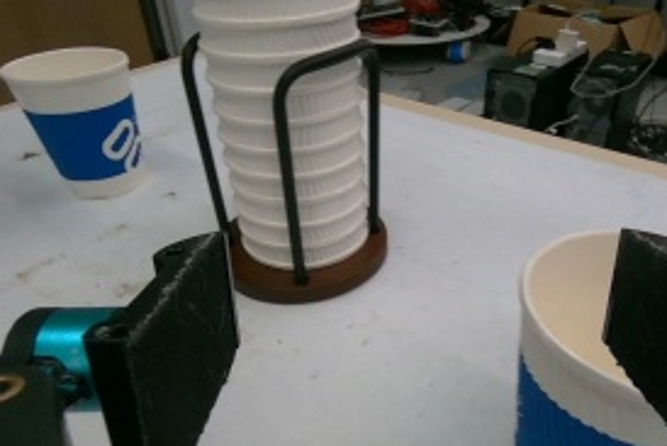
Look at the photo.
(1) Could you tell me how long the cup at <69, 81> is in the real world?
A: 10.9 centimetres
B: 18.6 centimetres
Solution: A
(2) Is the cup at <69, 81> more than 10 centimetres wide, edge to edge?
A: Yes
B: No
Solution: B
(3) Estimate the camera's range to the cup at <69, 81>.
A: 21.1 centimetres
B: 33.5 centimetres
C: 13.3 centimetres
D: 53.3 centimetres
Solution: B
